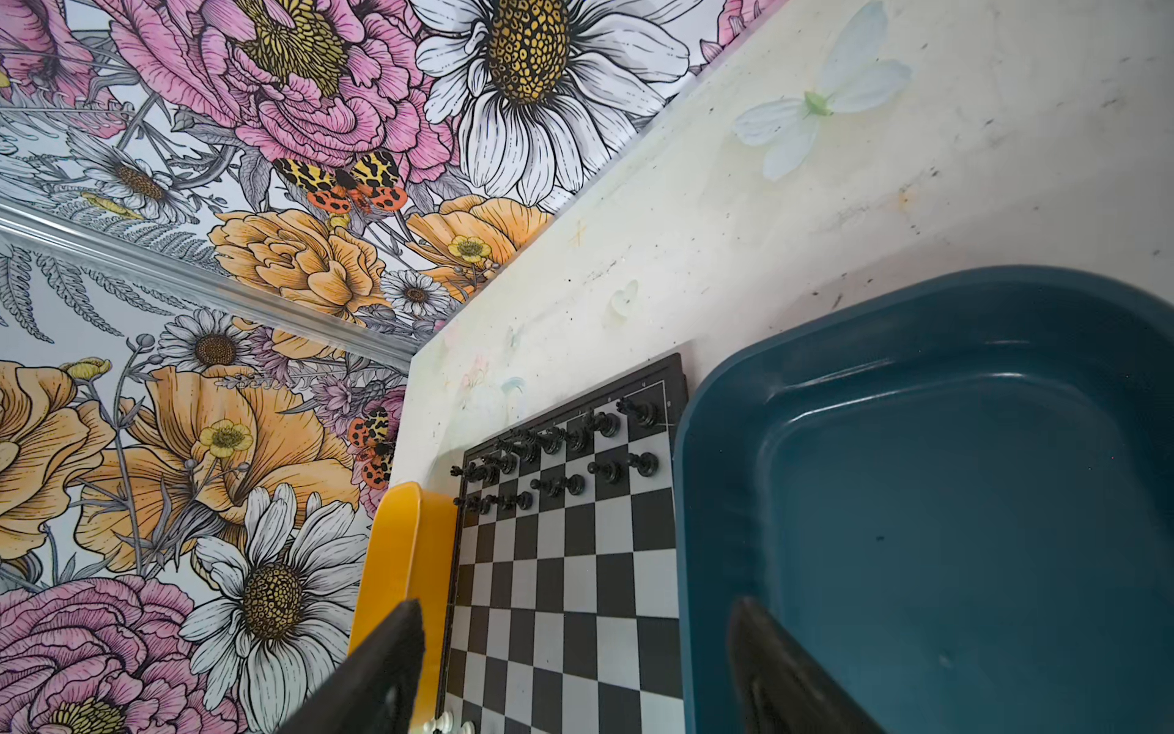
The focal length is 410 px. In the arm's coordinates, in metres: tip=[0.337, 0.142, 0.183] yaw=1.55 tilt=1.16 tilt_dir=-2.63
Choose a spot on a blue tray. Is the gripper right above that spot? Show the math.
Blue tray: at (923, 472)
Spot straight below the gripper: (842, 609)
Offset right in the image ≈ 0.047 m
Offset up in the image ≈ 0.052 m
Image right, in the arm's axes = (cos(yaw), sin(yaw)) = (cos(1.55), sin(1.55)) = (0.021, 1.000)
Image up, in the arm's axes = (-sin(yaw), cos(yaw)) = (-1.000, 0.021)
Move = offset right × image right + offset up × image up = 0.047 × (0.021, 1.000) + 0.052 × (-1.000, 0.021) = (-0.051, 0.048) m
New position = tip + move = (0.337, 0.142) + (-0.051, 0.048) = (0.286, 0.190) m
Distance to move = √((-0.051)² + 0.048²) = 0.070 m
Lined up (within 0.02 m)? 0.070 ≥ 0.02, so no
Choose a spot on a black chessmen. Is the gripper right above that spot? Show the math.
Black chessmen: at (642, 462)
Spot straight below the gripper: (842, 609)
Offset right in the image ≈ -0.094 m
Offset up in the image ≈ 0.082 m
Image right, in the arm's axes = (cos(yaw), sin(yaw)) = (cos(1.55), sin(1.55)) = (0.021, 1.000)
Image up, in the arm's axes = (-sin(yaw), cos(yaw)) = (-1.000, 0.021)
Move = offset right × image right + offset up × image up = -0.094 × (0.021, 1.000) + 0.082 × (-1.000, 0.021) = (-0.084, -0.092) m
New position = tip + move = (0.337, 0.142) + (-0.084, -0.092) = (0.253, 0.050) m
Distance to move = √((-0.084)² + (-0.092)²) = 0.125 m
Lined up (within 0.02 m)? 0.125 ≥ 0.02, so no
